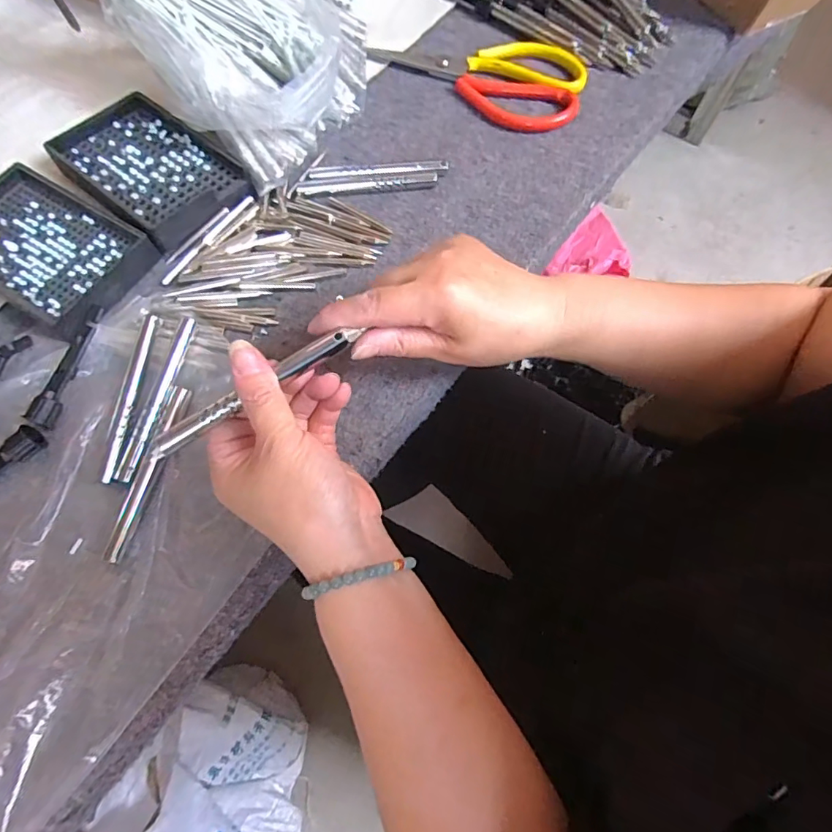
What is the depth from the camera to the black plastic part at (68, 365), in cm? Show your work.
Edges: (96, 306), (35, 428)
Physical span across the view ~ 8.8 cm
Span in pixels = sqrt((96 - 35)**2 + (428 - 306)**2) = 136 px
Focal length ~ 500 px
Distance = focal length * physical span / span in pixels = 500 * 8.8 / 136 = 32.4 cm
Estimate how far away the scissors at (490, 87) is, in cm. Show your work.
Edges: (368, 58), (580, 60)
Physical span across the view ~ 19.0 cm
Span in pixels = sqrt((580 - 368)**2 + (60 - 58)**2) = 212 px
Distance = focal length * physical span / span in pixels = 500 * 19.0 / 212 = 44.8 cm
